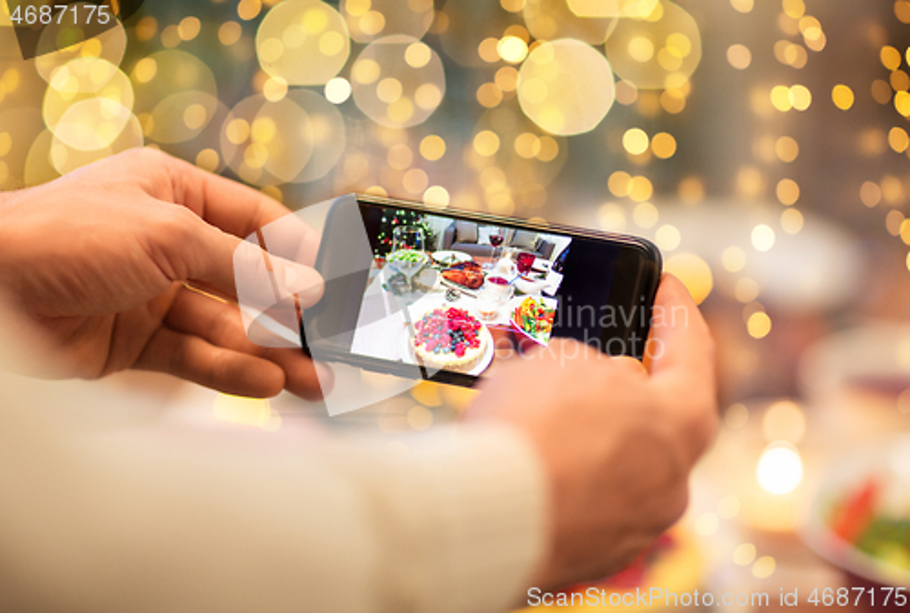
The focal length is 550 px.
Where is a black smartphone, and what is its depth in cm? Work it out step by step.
Location: (468, 290)
Edges: (326, 290), (654, 290)
Size in pixels = 654 - 326 = 328 px
Physical size ≈ 13.2 cm
Depth = focal length · physical size / size in pixels = 550 · 13.2 / 328 = 22.1 cm
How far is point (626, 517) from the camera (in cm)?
15.8
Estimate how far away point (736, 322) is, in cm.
28.3
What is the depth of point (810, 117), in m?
0.291
